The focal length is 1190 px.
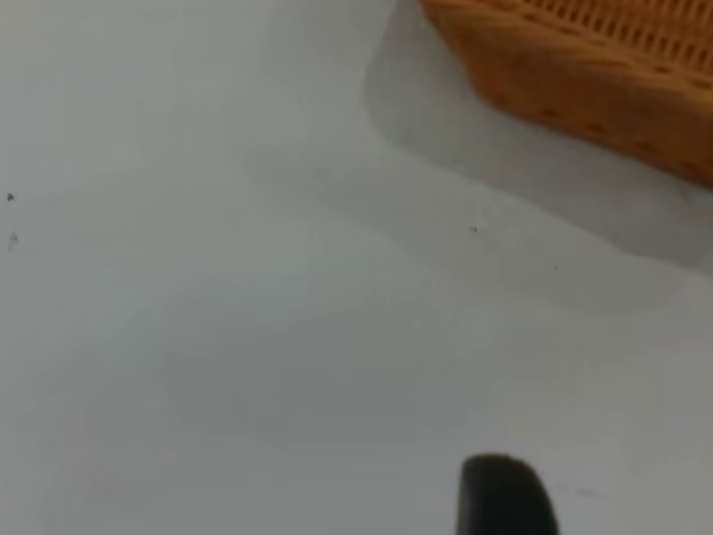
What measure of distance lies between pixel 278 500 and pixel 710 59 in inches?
9.96

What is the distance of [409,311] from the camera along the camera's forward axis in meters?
0.48

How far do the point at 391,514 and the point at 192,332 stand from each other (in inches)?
4.26

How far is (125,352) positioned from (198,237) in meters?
0.06

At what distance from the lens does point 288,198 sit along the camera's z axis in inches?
19.82

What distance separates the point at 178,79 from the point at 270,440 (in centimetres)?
17.5

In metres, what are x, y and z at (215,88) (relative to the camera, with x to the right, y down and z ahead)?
(-0.062, -0.080, 0.529)

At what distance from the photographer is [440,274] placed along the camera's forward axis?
485 mm

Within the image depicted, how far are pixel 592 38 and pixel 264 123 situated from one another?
0.538 feet

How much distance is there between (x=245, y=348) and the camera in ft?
1.55

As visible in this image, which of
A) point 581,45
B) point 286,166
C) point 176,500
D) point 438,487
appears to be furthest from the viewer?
point 286,166

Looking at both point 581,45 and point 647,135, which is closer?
point 581,45

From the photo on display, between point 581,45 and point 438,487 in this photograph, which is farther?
point 581,45

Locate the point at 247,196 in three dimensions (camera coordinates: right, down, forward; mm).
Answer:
(-46, -30, 505)

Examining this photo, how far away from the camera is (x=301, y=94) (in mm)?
527

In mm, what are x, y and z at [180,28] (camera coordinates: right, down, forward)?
(-80, -110, 544)

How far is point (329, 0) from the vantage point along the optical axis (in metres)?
0.55

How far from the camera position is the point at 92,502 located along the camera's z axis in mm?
447

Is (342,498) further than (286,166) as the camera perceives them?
No

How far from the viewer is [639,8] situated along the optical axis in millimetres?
516

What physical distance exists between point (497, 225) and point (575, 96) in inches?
2.59

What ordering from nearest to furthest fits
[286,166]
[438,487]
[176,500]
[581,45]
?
[438,487] < [581,45] < [176,500] < [286,166]

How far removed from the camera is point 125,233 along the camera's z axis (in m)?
0.50
